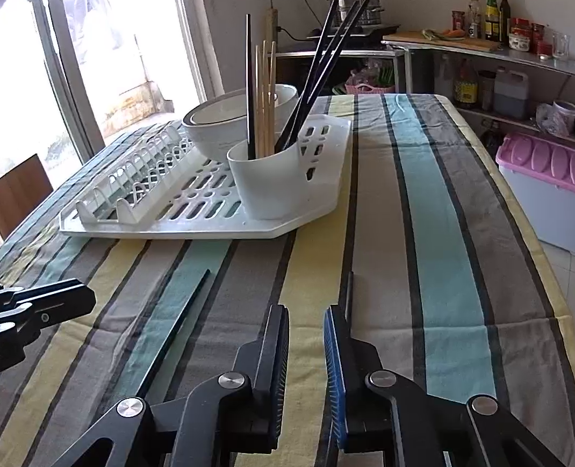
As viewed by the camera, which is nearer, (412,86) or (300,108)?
(300,108)

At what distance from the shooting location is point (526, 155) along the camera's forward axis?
1042 millimetres

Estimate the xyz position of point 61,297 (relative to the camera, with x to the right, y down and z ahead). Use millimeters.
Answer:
(-136, 38, 162)

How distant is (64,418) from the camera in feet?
0.582

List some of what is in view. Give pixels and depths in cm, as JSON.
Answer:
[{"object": "white utensil cup", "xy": [271, 181], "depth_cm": 28.4}, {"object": "pink-lidded bin", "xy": [555, 189], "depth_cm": 90.7}, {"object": "white bowl", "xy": [225, 124], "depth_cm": 35.1}, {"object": "white drying rack", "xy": [198, 216], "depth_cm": 34.3}]

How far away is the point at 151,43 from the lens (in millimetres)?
2080

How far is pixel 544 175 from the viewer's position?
0.921 meters

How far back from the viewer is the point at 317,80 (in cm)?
27.1

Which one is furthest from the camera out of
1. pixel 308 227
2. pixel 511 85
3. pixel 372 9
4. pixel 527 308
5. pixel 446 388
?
pixel 372 9

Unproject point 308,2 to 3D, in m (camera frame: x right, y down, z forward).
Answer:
(0.102, -1.324, 1.561)

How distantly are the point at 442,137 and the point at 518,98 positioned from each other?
114.3 centimetres

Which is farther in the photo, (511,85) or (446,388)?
(511,85)

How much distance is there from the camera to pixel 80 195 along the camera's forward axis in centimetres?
44.2

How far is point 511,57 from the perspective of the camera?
32.37 inches

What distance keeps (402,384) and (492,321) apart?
160 millimetres

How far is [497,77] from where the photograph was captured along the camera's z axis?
3.692 feet

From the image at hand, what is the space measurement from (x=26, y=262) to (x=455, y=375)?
50.9 centimetres
